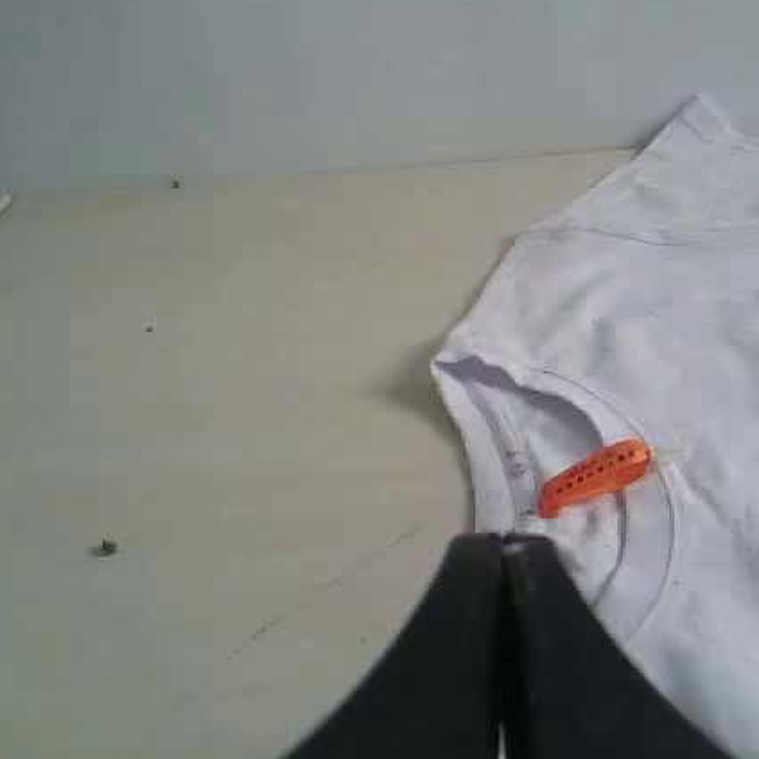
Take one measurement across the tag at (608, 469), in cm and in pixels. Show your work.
Physical span ≈ 5.0 cm
Opposite edges: (539, 498), (652, 451)
Span in pixels = sqrt((652 - 539)^2 + (498 - 451)^2) = 122 px
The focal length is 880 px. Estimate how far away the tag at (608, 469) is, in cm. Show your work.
Depth = focal length * physical span / span in pixels = 880 * 5.0 / 122 = 36.1 cm
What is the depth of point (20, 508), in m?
0.392
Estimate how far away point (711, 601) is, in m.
0.322
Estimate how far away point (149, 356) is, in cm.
48.0
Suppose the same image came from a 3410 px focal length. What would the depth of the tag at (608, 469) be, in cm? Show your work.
Depth = focal length * physical span / span in pixels = 3410 * 5.0 / 122 = 139.8 cm
